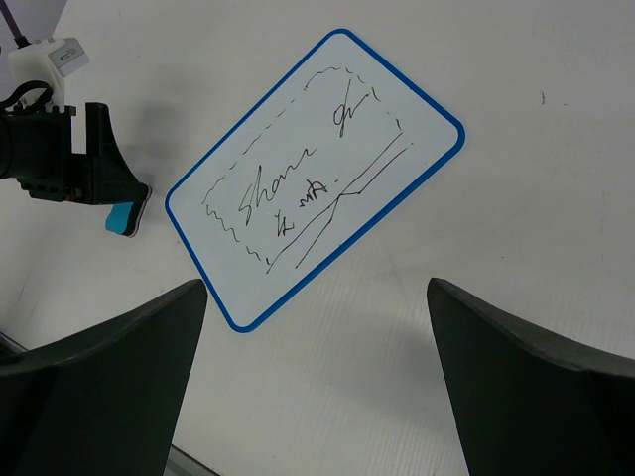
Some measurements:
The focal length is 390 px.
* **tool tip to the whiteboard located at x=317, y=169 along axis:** 230 millimeters
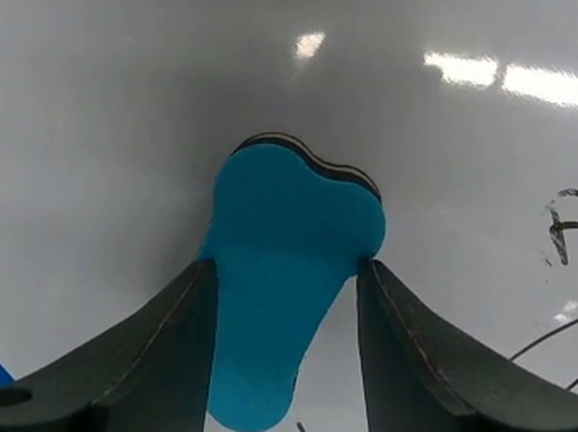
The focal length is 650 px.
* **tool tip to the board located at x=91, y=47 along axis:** 52 millimeters
